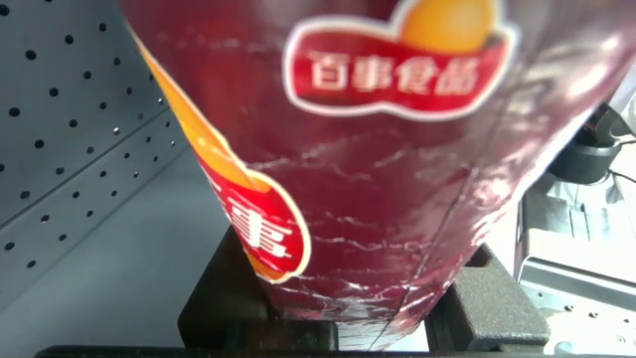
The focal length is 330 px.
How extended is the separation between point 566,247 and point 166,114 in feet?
1.676

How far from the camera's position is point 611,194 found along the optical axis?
0.493 meters

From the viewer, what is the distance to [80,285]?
0.758ft

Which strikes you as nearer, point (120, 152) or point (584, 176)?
point (120, 152)

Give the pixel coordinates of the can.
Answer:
[378, 158]

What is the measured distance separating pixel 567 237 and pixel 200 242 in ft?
1.553

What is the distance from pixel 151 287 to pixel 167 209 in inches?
2.79

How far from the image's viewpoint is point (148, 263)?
0.819 ft

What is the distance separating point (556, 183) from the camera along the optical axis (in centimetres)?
51.4

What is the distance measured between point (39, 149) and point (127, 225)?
0.286 feet

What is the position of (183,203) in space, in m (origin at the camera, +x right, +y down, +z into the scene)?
(-0.119, 0.018, 0.288)

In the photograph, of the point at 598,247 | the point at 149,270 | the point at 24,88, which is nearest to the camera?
the point at 24,88

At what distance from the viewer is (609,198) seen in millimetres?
487

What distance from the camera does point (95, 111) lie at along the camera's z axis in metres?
0.226

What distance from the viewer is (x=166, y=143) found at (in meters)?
0.298

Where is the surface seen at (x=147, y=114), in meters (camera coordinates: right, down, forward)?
(-0.141, -0.057, 0.269)

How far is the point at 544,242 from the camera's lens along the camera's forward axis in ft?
1.439

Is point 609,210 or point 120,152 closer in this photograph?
point 120,152
